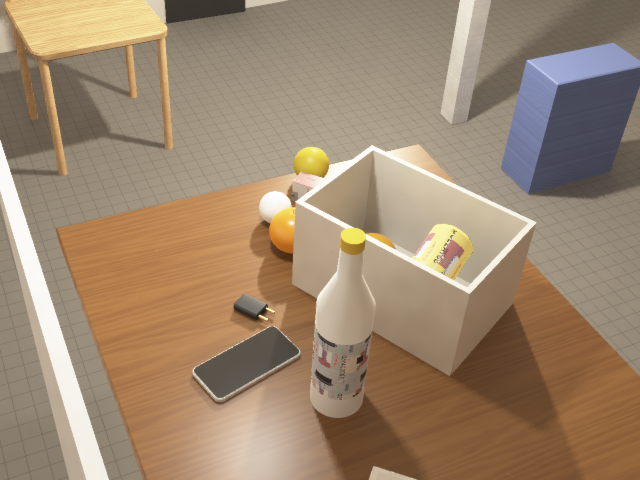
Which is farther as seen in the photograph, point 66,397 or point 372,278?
point 372,278

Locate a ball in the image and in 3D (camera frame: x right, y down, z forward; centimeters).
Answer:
(273, 205), at (-8.0, -5.9, 143.4)

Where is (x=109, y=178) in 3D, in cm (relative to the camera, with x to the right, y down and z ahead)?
(-71.4, -20.9, 283.0)

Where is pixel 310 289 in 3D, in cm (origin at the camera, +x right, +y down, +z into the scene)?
(-1.5, 7.9, 133.6)

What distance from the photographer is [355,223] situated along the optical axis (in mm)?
1436

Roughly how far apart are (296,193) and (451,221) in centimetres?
31.2

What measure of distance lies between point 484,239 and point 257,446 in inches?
18.95

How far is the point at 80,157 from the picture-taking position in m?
2.912

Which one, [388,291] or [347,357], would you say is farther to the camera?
[388,291]

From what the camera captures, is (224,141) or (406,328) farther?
(224,141)

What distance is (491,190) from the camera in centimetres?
289.6

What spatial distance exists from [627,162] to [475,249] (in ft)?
6.470

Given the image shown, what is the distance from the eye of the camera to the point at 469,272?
4.489 feet

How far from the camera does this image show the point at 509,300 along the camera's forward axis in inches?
52.16

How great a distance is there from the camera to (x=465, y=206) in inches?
51.28

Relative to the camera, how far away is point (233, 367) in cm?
120.9

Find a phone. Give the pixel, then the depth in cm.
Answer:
(245, 363), 121.6 cm

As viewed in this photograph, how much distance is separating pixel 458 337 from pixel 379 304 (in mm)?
135

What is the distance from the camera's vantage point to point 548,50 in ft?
12.169
